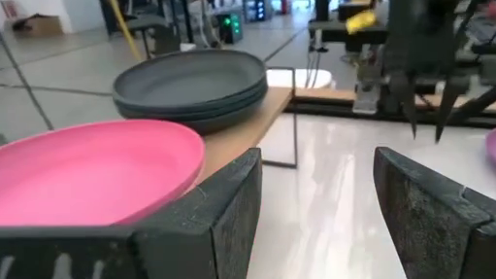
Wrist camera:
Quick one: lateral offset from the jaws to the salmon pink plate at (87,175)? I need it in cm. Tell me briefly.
20.2 centimetres to the left, approximately.
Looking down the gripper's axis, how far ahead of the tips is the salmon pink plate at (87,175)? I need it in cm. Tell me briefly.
16.0 centimetres from the fingertips.
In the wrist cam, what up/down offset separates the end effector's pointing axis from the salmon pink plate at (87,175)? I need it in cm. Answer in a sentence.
It's 10.2 centimetres down.
